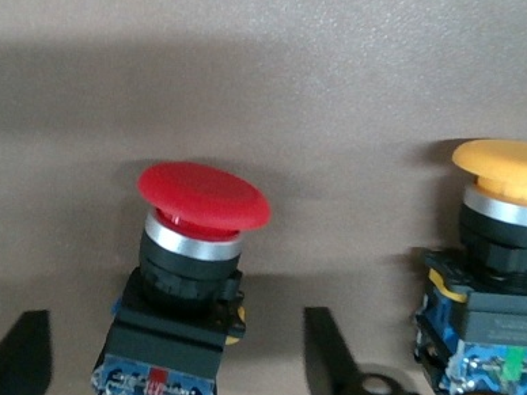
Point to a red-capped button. x=181, y=312
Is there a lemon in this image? no
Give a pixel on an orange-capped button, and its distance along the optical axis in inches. x=510, y=269, 5.6 inches
